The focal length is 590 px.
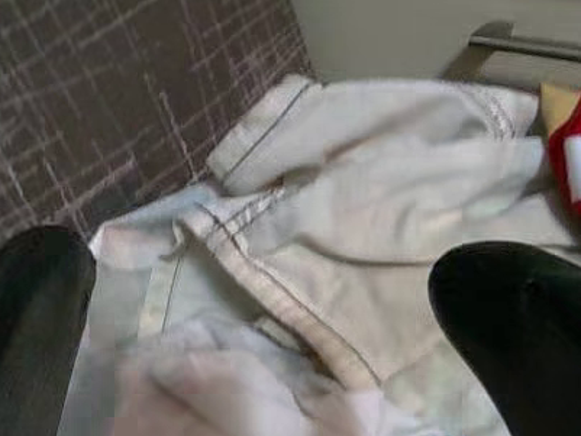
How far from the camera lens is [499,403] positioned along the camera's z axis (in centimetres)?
9.3

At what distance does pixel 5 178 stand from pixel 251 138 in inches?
5.55

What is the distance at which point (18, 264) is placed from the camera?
0.080m

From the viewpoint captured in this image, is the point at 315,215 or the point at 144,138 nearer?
the point at 315,215

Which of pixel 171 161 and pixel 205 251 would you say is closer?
pixel 205 251

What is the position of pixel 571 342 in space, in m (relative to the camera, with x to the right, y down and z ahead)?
(0.034, 0.015, 0.074)

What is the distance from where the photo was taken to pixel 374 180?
23.1cm

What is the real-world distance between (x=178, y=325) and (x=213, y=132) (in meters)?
0.168

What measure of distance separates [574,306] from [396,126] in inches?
6.37

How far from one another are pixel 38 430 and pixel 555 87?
0.741 ft

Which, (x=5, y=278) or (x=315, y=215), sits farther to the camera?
(x=315, y=215)

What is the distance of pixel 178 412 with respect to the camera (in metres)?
0.188

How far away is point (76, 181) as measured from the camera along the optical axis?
1.040 ft

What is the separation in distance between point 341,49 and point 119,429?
326 mm

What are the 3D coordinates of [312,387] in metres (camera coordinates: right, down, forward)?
(0.007, 0.061, 0.210)

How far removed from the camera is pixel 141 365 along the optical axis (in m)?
0.207

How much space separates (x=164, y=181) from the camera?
0.357 m

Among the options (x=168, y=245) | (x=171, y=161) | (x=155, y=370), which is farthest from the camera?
(x=171, y=161)

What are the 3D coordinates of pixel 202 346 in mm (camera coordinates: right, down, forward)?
(-34, 49, 221)

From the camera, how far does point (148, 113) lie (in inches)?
13.63

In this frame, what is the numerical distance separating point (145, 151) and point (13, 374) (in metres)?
0.293

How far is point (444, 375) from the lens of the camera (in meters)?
0.214

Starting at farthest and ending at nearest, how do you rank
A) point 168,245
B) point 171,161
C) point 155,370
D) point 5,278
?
point 171,161 > point 168,245 > point 155,370 > point 5,278
